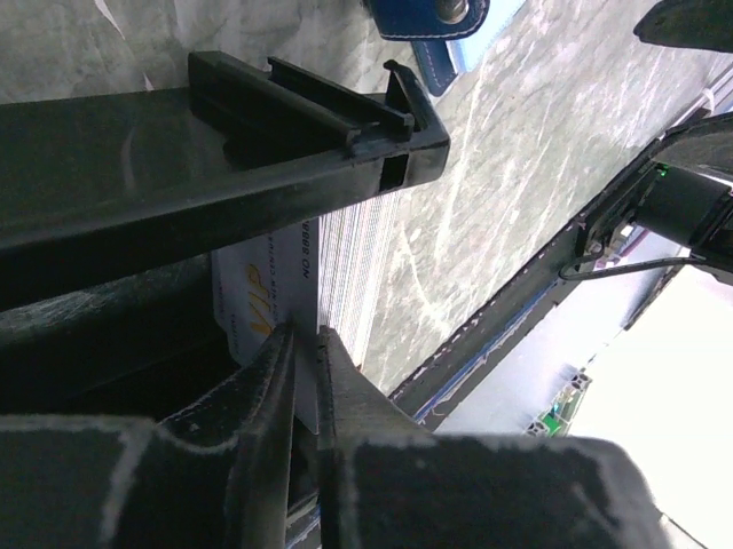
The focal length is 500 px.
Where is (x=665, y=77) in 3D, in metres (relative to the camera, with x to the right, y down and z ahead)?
(0.232, -0.154, 0.401)

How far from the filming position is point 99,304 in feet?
0.50

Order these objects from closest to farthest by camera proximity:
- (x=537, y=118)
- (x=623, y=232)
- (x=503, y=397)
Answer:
1. (x=537, y=118)
2. (x=623, y=232)
3. (x=503, y=397)

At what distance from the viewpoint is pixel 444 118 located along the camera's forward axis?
0.23 meters

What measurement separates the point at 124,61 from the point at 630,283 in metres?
0.78

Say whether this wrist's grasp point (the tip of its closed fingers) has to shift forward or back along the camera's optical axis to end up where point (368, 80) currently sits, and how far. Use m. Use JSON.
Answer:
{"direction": "forward", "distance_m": 0.038}

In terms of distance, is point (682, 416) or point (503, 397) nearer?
point (503, 397)

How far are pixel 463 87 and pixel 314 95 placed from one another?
0.405ft

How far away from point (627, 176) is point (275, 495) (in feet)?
1.56

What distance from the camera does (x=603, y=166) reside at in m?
0.41

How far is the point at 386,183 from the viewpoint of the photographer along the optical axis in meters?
0.10

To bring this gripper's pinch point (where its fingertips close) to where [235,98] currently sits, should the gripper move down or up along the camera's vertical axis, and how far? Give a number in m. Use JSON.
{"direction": "up", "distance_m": 0.063}

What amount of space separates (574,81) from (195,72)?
24.6 centimetres

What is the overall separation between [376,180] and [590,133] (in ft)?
1.02

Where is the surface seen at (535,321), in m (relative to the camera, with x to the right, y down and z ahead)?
(0.166, 0.047, 0.502)

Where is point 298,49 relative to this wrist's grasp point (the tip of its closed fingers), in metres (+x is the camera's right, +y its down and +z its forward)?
(-0.004, -0.091, 0.009)

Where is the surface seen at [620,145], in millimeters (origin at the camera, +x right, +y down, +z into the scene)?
(204, -104, 413)

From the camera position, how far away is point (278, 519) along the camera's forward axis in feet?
0.29

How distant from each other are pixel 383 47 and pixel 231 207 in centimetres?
12.9

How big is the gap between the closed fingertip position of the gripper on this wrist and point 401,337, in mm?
181

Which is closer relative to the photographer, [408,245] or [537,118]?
[408,245]

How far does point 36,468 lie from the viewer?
0.03m

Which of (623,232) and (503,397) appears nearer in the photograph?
(623,232)

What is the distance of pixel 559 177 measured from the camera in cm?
36.1

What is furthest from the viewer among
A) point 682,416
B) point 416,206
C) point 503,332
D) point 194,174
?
point 682,416

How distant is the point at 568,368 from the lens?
0.80 m

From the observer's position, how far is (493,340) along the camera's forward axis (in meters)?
0.45
